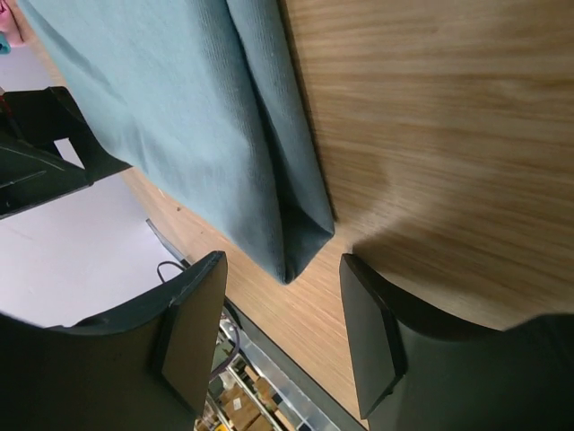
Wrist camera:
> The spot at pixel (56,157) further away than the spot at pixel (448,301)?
yes
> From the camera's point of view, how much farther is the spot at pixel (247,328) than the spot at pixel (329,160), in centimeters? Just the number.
45.9
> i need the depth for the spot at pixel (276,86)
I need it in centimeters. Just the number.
10.0
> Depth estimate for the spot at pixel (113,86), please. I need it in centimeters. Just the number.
21.0
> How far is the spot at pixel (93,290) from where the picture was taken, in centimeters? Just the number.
84.2
